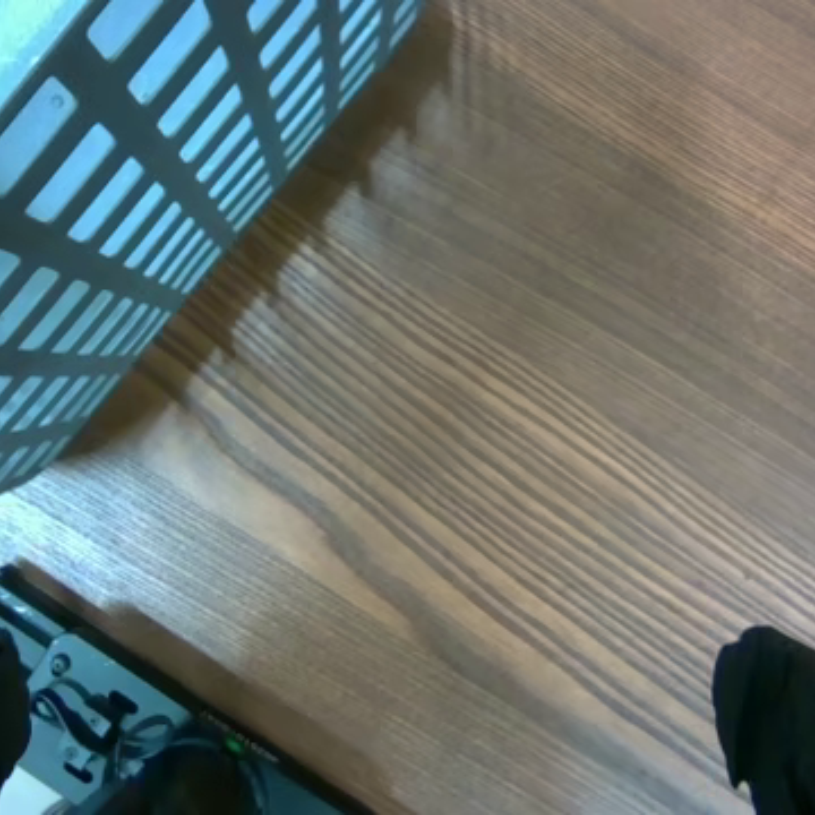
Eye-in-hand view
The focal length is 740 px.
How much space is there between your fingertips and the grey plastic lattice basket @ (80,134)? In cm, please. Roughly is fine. About 13 cm.
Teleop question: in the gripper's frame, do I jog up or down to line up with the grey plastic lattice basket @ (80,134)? Up.
